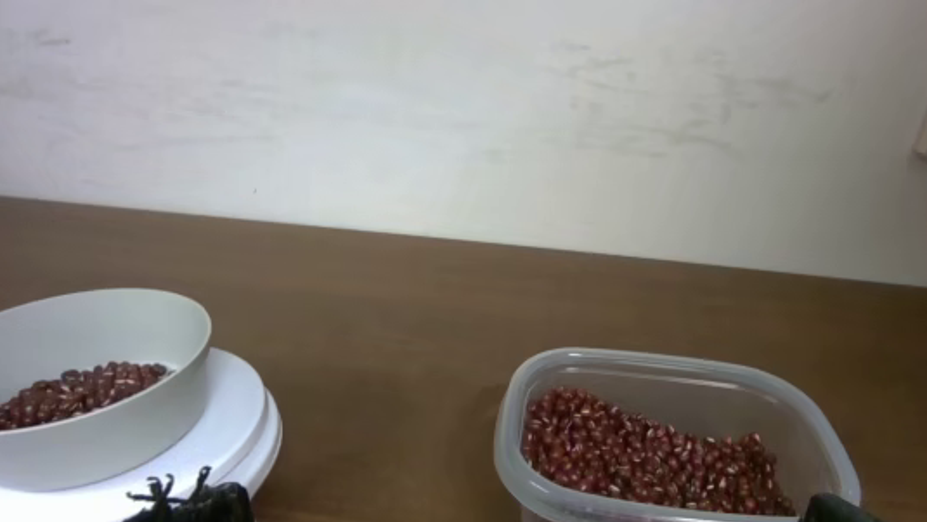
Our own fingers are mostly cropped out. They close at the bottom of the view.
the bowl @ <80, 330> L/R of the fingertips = Left.
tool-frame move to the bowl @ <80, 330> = Left: 0.251 m, down: 0.066 m, forward: 0.202 m.
